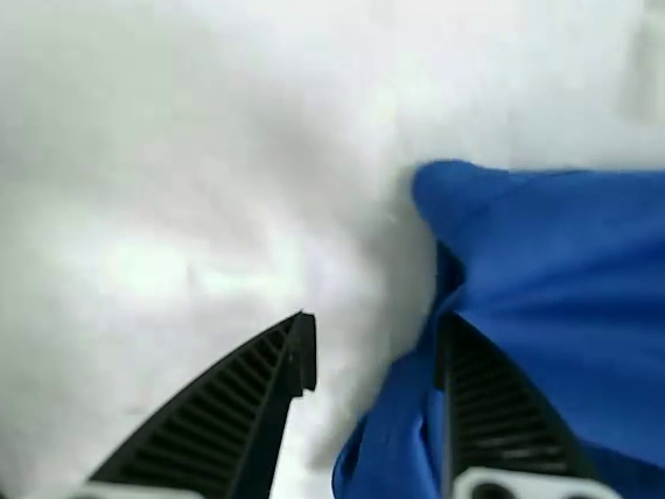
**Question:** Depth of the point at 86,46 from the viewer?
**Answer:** Looks like 11.7 cm.

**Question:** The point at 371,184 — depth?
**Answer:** Maybe 13.3 cm.

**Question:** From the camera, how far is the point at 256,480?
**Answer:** Maybe 9.2 cm.

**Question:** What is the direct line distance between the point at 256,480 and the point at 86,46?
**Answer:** approx 9.8 cm

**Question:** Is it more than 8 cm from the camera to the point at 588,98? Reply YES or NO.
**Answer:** YES

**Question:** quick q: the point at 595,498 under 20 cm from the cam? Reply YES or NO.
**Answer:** YES

